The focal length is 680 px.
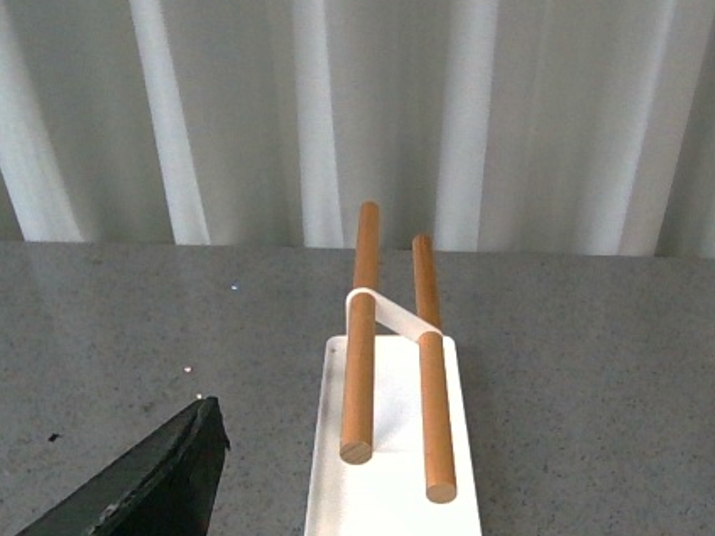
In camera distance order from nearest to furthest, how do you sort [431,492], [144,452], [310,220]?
[144,452] → [431,492] → [310,220]

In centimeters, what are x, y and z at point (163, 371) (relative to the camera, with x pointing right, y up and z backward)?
(-15.6, -8.4, -56.2)

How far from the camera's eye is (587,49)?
639mm

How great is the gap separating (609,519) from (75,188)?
0.61 meters

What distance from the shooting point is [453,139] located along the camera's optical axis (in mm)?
670

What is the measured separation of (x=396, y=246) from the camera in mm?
771

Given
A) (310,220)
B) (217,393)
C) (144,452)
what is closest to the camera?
(144,452)

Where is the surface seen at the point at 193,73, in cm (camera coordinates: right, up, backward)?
(-14.9, 17.9, -64.4)

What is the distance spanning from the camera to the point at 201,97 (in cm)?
66.1

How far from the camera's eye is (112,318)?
0.63 metres

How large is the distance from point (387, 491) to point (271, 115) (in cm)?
42.5

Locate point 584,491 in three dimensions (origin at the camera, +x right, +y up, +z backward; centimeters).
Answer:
(15.1, -14.9, -43.3)

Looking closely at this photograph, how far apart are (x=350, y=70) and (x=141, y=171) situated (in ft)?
0.90

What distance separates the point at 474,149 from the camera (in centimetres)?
66.7

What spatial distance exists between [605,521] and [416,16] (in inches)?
18.35

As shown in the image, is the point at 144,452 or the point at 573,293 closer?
the point at 144,452

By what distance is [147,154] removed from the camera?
29.26 inches

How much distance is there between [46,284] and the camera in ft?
2.25

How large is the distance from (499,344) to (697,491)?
0.670 feet

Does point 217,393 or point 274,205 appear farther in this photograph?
point 274,205

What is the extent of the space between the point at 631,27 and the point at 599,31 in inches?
1.18

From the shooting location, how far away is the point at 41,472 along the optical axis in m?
0.47
